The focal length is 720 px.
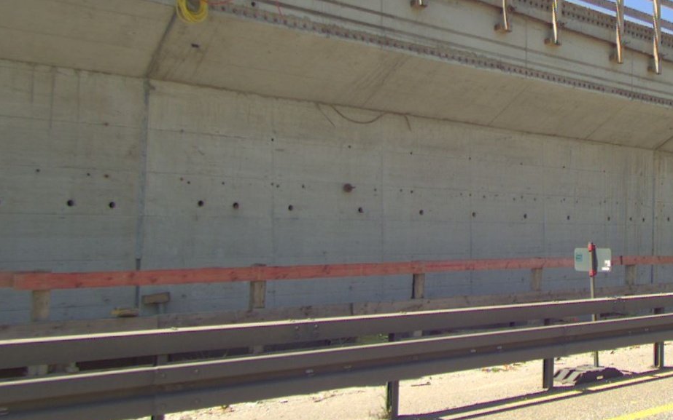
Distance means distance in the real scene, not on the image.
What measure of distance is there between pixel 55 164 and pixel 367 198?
13.4 ft

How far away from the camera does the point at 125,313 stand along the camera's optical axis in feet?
24.4

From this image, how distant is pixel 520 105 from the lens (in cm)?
1173

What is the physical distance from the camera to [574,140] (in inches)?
517

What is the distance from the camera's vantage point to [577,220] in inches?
515

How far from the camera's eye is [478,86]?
1097 cm

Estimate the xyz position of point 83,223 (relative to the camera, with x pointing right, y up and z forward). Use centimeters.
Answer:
(-280, -17, 885)

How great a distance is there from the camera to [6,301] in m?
8.45

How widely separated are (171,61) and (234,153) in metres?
1.35

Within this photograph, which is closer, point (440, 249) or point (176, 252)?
point (176, 252)

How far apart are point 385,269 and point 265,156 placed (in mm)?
2334

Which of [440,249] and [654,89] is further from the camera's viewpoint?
[654,89]

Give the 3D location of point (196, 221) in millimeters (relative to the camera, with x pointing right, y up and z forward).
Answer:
(-1700, -152, 9497)

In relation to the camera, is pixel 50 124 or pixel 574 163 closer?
pixel 50 124

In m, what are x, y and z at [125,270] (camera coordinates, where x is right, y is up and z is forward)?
(-2.42, -0.70, 9.07)

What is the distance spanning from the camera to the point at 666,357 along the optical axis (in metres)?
8.30

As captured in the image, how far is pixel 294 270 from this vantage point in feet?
27.4

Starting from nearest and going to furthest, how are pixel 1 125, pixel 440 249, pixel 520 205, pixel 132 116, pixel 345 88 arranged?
pixel 1 125 → pixel 132 116 → pixel 345 88 → pixel 440 249 → pixel 520 205

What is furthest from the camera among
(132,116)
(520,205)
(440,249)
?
(520,205)

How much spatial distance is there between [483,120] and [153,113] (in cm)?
528

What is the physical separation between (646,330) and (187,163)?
19.3 feet

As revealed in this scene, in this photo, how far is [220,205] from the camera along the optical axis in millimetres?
9651

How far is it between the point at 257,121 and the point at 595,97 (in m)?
5.92
